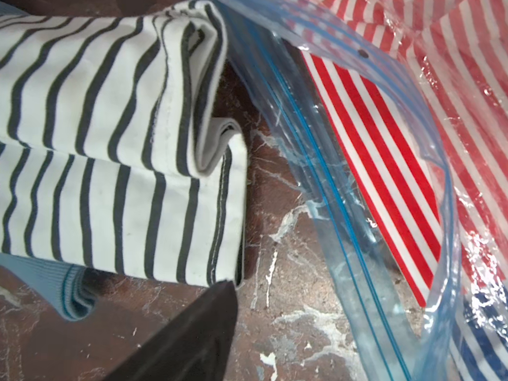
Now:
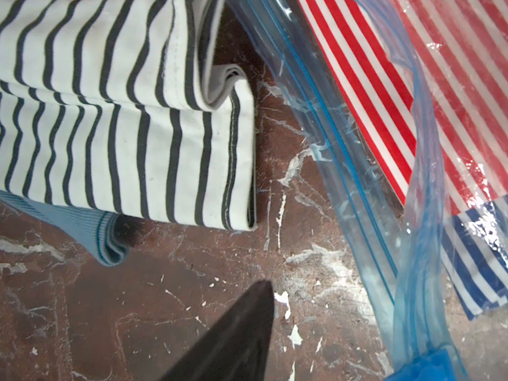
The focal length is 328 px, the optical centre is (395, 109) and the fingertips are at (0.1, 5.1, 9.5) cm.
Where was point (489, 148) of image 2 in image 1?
[500, 228]
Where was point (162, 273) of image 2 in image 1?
[135, 326]
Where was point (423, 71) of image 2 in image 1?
[446, 161]
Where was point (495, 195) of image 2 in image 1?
[503, 277]
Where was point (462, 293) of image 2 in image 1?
[466, 380]
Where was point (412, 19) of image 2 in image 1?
[426, 92]
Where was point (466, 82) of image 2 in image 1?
[480, 160]
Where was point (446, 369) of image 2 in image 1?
out of view
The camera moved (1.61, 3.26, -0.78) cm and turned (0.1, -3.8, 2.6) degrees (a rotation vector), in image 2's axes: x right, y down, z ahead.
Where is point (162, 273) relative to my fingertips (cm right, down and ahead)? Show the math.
In image 1: (135, 326)
Lens distortion: small
With the camera's turn undone = (135, 326) rotated by (-0.1, 3.8, -2.6) degrees = (178, 327)
Parallax in y = 327 − 273 = 54 px
Pixels from centre = 327 − 109 = 218 px
Depth = (focal length × move down − pixels from centre × move ahead) / parallax = (328 × 3.26 − 218 × (-0.78)) / 54 = (1069.28 − (-170.04)) / 54 = 1239.32 / 54 = 23.0 cm
Right of the camera ≈ -16.4 cm
Down from the camera ≈ 10.8 cm
Offset = (right, down, depth) − fingertips = (-16.4, 10.8, 23.0) − (0.1, 5.1, 9.5) = (-16.5, 5.7, 13.5) cm
Is that point where the fingertips would close? no
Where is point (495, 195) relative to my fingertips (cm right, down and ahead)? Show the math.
In image 1: (503, 277)
Lens distortion: small
With the camera's turn undone = (503, 277) rotated by (-0.1, 3.8, -2.6) degrees = (536, 276)
Parallax in y = 276 − 195 = 81 px
Pixels from centre = 276 − 109 = 167 px
Depth = (focal length × move down − pixels from centre × move ahead) / parallax = (328 × 3.26 − 167 × (-0.78)) / 81 = (1069.28 − (-130.26)) / 81 = 1199.54 / 81 = 14.8 cm
Right of the camera ≈ 4.5 cm
Down from the camera ≈ 3.7 cm
Offset = (right, down, depth) − fingertips = (4.5, 3.7, 14.8) − (0.1, 5.1, 9.5) = (4.4, -1.4, 5.3) cm
Is that point where the fingertips would close? no
